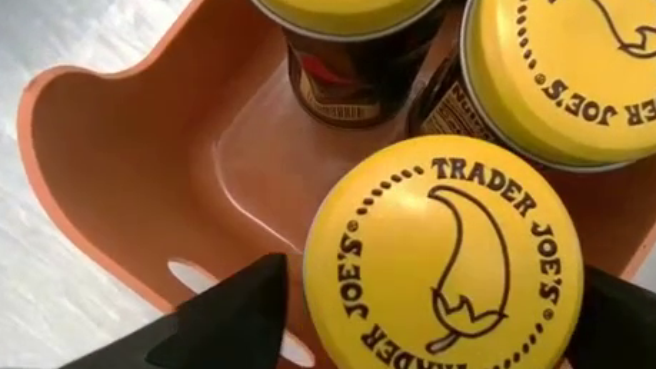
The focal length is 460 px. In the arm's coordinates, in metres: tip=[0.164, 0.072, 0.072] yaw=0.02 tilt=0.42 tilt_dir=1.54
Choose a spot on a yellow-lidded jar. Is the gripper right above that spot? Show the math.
Yellow-lidded jar: at (443, 240)
Spot straight below the gripper: (422, 272)
Error right in the image ≈ 0.000 m
Error up in the image ≈ 0.009 m
Image right, in the arm's axes = (cos(yaw), sin(yaw)) = (cos(0.02), sin(0.02)) = (1.000, 0.020)
Image up, in the arm's axes = (-sin(yaw), cos(yaw)) = (-0.020, 1.000)
Move = error right × image right + error up × image up = 0.000 × (1.000, 0.020) + 0.009 × (-0.020, 1.000) = (0.000, 0.009) m
Target = tip + move = (0.164, 0.072) + (0.000, 0.009) = (0.164, 0.081) m
Distance to move = √(0.000² + 0.009²) = 0.009 m
Lined up (within 0.02 m)? 0.009 < 0.02, so yes
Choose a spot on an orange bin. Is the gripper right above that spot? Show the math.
Orange bin: at (130, 165)
Spot straight below the gripper: (422, 272)
Error right in the image ≈ -0.085 m
Error up in the image ≈ 0.029 m
Image right, in the arm's axes = (cos(yaw), sin(yaw)) = (cos(0.02), sin(0.02)) = (1.000, 0.020)
Image up, in the arm's axes = (-sin(yaw), cos(yaw)) = (-0.020, 1.000)
Move = error right × image right + error up × image up = -0.085 × (1.000, 0.020) + 0.029 × (-0.020, 1.000) = (-0.086, 0.027) m
Target = tip + move = (0.164, 0.072) + (-0.086, 0.027) = (0.078, 0.099) m
Distance to move = √((-0.086)² + 0.027²) = 0.090 m
Lined up (within 0.02 m)? 0.090 ≥ 0.02, so no
